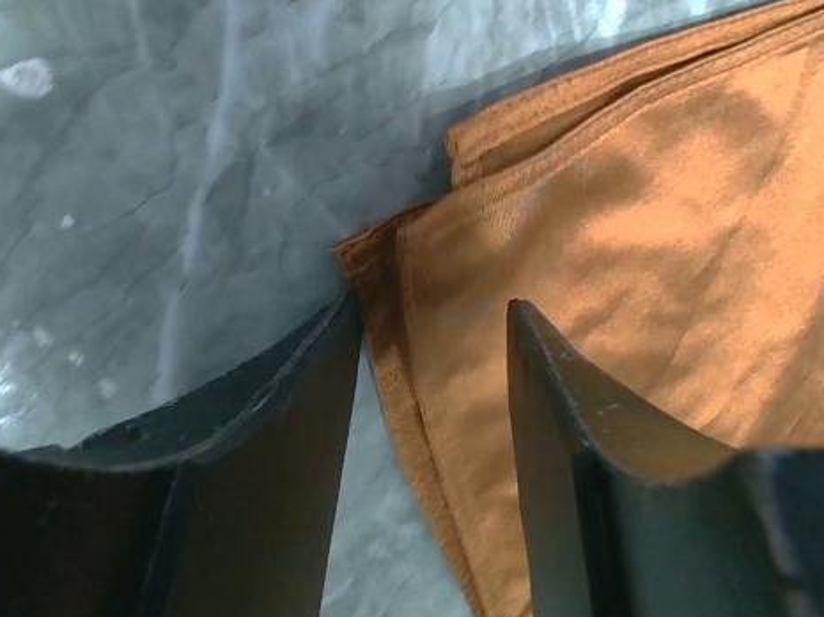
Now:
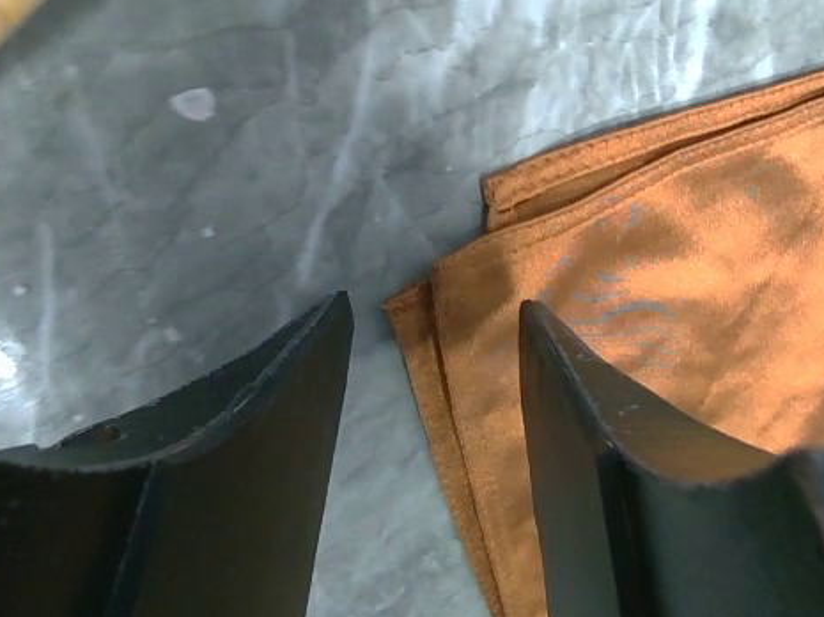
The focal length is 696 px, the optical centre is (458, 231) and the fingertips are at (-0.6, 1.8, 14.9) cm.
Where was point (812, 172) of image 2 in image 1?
[777, 107]
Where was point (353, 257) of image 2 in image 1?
[244, 236]
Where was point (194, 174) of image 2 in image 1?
[39, 158]
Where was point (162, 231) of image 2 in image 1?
[11, 224]
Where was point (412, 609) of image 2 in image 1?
[363, 598]
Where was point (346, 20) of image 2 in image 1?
out of view
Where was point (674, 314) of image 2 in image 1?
[640, 263]
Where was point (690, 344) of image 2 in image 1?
[658, 294]
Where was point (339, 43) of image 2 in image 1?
out of view
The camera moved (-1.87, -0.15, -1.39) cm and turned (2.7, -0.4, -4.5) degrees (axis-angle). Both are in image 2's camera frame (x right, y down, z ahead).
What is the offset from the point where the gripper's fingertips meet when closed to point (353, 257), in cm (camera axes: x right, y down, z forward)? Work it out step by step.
Same point in image 1: (244, 236)
Lens distortion: small
Corrected for the turn = (244, 236) rotated by (-2.7, 0.4, 4.5) degrees = (248, 252)
Disparity in x = 248 − 353 = -105 px
Pixels from centre = 248 − 458 = -210 px
Depth = (focal length × move right − pixels from centre × move ahead) ÷ disparity = (696 × (-1.87) − (-210) × (-1.39)) ÷ (-105) = (-1301.52 − 291.9) ÷ (-105) = -1593.42 ÷ (-105) = 15.2 cm
Right of the camera = (x − centre x) × depth ÷ focal length = (353 − 458) × 15.2 ÷ 696 = -2.3 cm
Down from the camera = (y − centre y) × depth ÷ focal length = (257 − 231) × 15.2 ÷ 696 = 0.6 cm
Offset = (right, down, depth) − fingertips = (-2.3, 0.6, 15.2) − (-0.6, 1.8, 14.9) = (-1.7, -1.2, 0.3) cm
Would the fingertips close on that exact spot? maybe
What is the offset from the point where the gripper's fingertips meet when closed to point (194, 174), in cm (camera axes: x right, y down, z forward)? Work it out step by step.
Same point in image 1: (39, 158)
Lens distortion: small
Corrected for the turn = (39, 158) rotated by (-2.7, 0.4, 4.5) degrees = (53, 159)
Disparity in x = 53 − 194 = -141 px
Pixels from centre = 53 − 458 = -405 px
Depth = (focal length × move right − pixels from centre × move ahead) ÷ disparity = (696 × (-1.87) − (-405) × (-1.39)) ÷ (-141) = (-1301.52 − 562.95) ÷ (-141) = -1864.47 ÷ (-141) = 13.2 cm
Right of the camera = (x − centre x) × depth ÷ focal length = (194 − 458) × 13.2 ÷ 696 = -5.0 cm
Down from the camera = (y − centre y) × depth ÷ focal length = (174 − 231) × 13.2 ÷ 696 = -1.1 cm
Offset = (right, down, depth) − fingertips = (-5.0, -1.1, 13.2) − (-0.6, 1.8, 14.9) = (-4.4, -2.9, -1.7) cm
Would the fingertips close on that exact spot? no
